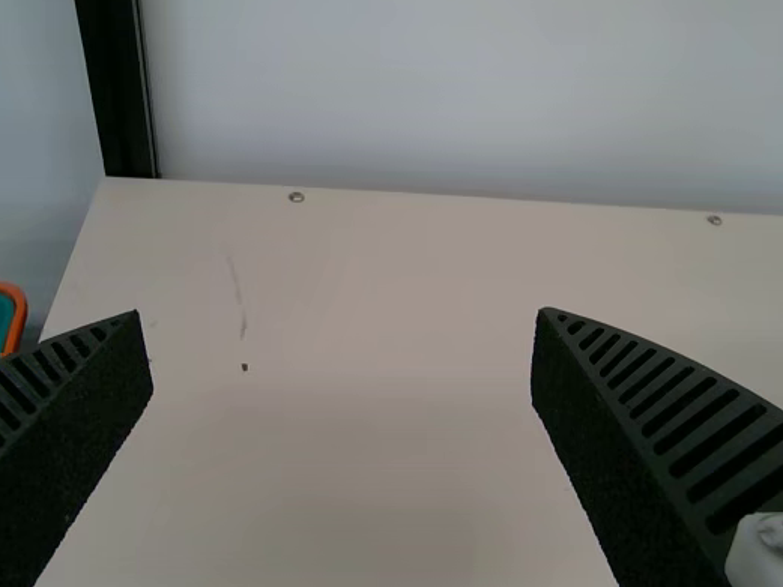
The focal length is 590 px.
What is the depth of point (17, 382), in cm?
9.8
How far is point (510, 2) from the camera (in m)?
0.498
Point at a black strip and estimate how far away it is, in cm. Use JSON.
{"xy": [117, 69], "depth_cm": 45.6}
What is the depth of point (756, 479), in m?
0.074
